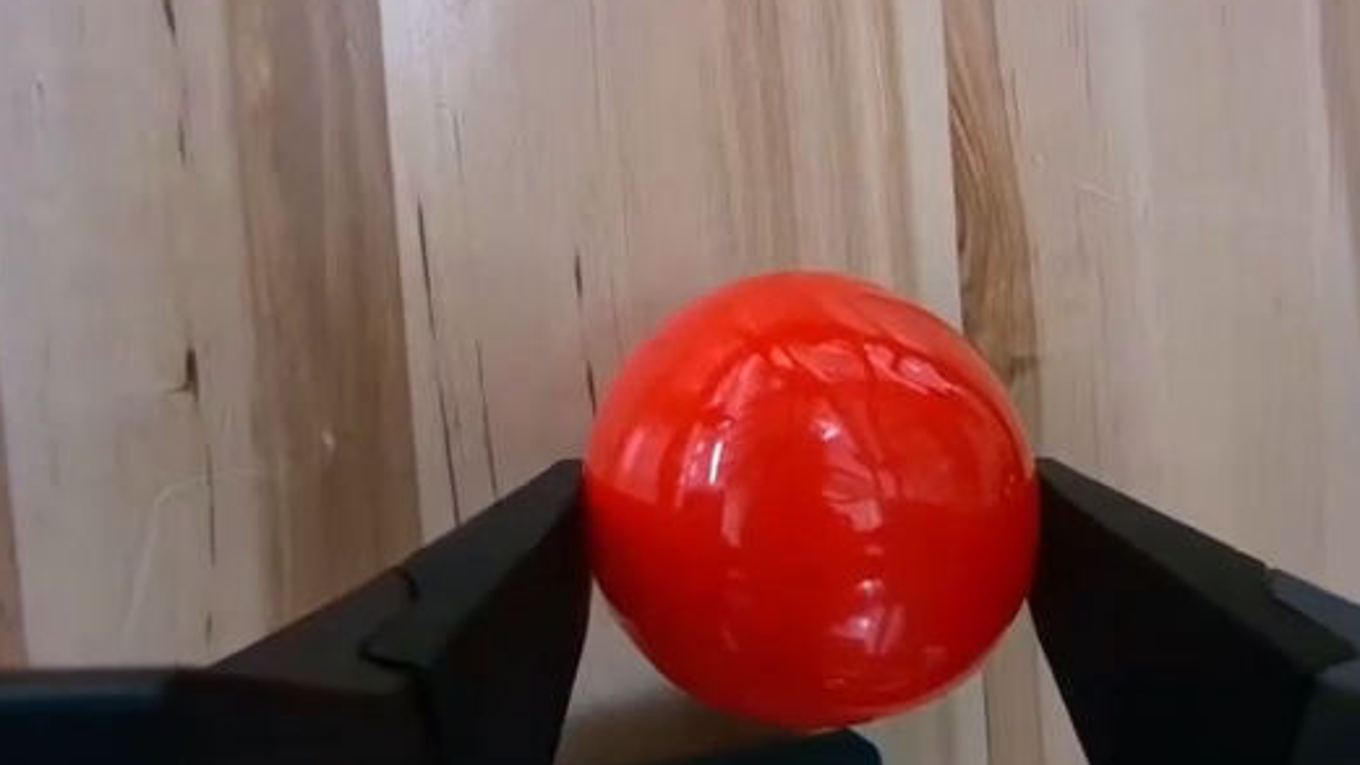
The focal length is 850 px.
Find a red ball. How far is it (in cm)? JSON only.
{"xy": [818, 507], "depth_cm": 8.8}
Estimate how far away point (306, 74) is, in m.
0.113
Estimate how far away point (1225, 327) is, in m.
0.181
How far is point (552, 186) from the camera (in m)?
0.126
